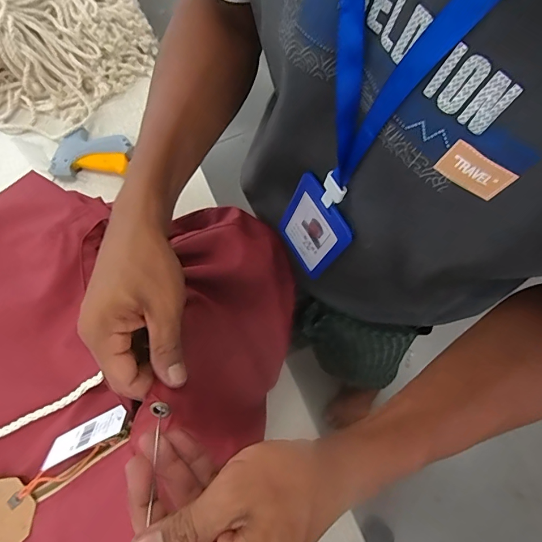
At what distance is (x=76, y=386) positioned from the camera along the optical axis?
0.361 meters

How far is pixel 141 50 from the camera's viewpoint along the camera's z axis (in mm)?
694

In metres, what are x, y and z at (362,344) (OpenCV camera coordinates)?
(0.128, 0.103, 0.547)

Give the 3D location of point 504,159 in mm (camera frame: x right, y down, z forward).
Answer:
(109, -52, 183)

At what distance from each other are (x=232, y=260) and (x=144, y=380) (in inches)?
5.44

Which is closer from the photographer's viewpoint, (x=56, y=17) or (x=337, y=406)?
(x=56, y=17)

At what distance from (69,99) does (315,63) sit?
0.611 metres

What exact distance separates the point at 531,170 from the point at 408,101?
0.213ft

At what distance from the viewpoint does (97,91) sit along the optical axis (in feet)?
2.177

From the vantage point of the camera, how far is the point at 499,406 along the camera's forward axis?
0.237 metres

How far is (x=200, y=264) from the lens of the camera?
36.7cm

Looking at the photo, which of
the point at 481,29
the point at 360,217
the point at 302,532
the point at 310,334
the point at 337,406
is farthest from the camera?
the point at 337,406

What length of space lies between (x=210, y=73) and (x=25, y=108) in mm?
521

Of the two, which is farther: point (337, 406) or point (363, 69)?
point (337, 406)

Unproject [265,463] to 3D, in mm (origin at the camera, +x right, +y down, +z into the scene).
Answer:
(-3, 104, 211)

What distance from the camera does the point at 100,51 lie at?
66.1 cm

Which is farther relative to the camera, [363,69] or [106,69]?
[106,69]

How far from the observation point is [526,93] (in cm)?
15.8

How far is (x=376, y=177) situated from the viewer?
0.808 feet

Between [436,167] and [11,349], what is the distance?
401 millimetres

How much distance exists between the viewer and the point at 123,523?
295 millimetres

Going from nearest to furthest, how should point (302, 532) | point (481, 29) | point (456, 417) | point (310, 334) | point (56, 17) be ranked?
point (481, 29), point (302, 532), point (456, 417), point (310, 334), point (56, 17)

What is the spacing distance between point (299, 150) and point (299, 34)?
0.312 ft
